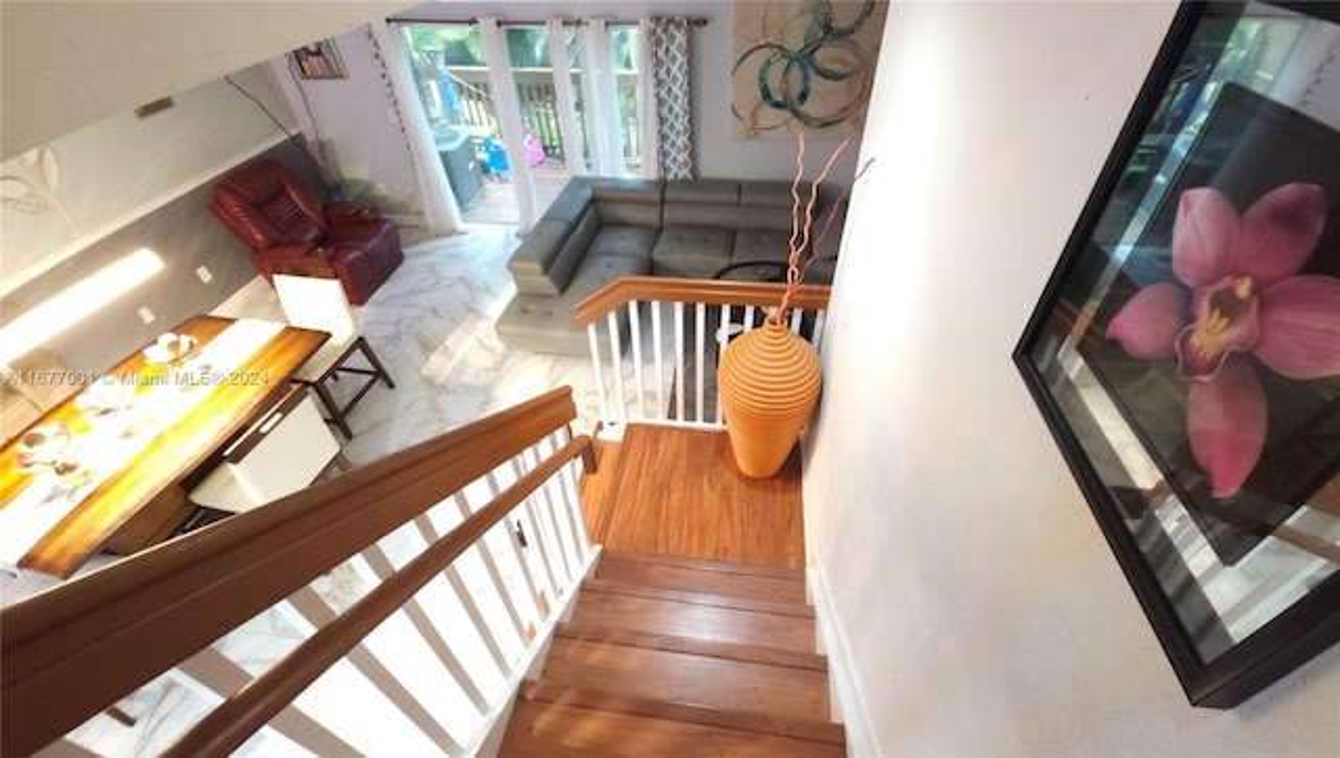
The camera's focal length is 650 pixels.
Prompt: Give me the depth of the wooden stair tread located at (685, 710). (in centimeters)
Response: 193.4 centimeters

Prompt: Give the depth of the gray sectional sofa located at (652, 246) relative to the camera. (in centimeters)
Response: 474.0 centimeters

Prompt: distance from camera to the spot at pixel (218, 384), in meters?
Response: 3.252 meters

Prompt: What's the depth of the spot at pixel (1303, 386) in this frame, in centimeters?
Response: 107.1 centimeters

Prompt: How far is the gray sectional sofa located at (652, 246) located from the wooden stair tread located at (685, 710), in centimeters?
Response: 342.0 centimeters

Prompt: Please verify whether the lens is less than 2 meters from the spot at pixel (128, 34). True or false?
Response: True

